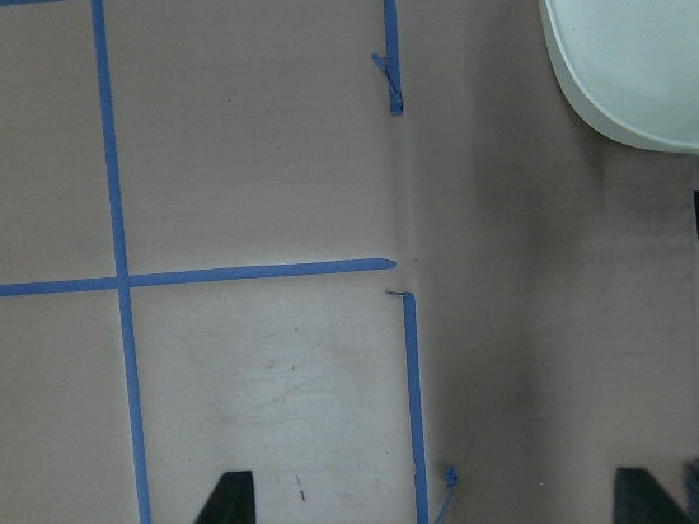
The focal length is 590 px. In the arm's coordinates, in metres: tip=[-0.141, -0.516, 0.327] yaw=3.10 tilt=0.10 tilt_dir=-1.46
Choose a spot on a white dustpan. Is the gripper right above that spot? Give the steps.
White dustpan: pixel (674, 59)
Going straight down, the gripper lands at: (418, 333)
Error right in the image ≈ 0.212 m
Error up in the image ≈ 0.220 m
Image right, in the arm's axes = (cos(yaw), sin(yaw)) = (cos(3.10), sin(3.10)) = (-0.999, 0.042)
Image up, in the arm's axes = (-sin(yaw), cos(yaw)) = (-0.042, -0.999)
Move = error right * image right + error up * image up = 0.212 * (-0.999, 0.042) + 0.220 * (-0.042, -0.999) = (-0.221, -0.211) m
Target = tip + move = (-0.141, -0.516) + (-0.221, -0.211) = (-0.362, -0.727) m
Length of the move = sqrt((-0.221)^2 + (-0.211)^2) = 0.306 m
Lined up (within 0.02 m)? 0.306 >= 0.02, so no
